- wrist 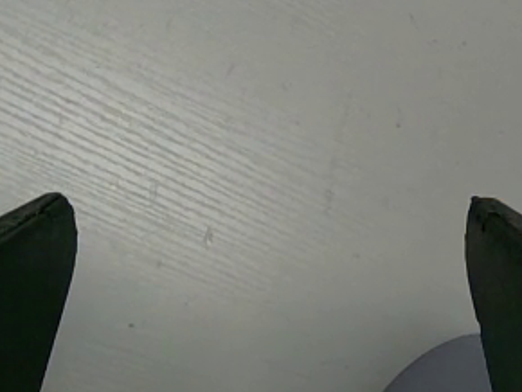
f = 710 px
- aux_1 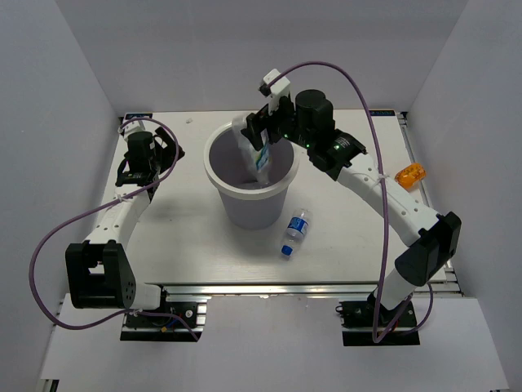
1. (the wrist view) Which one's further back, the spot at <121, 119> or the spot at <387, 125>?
The spot at <387, 125>
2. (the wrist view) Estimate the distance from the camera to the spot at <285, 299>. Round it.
34 cm
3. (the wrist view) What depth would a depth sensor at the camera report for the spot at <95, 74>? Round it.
31 cm
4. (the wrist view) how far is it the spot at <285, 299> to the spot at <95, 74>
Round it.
14 cm
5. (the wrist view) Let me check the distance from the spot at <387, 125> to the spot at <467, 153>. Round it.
5 cm
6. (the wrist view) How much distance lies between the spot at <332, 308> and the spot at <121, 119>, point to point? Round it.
14 cm
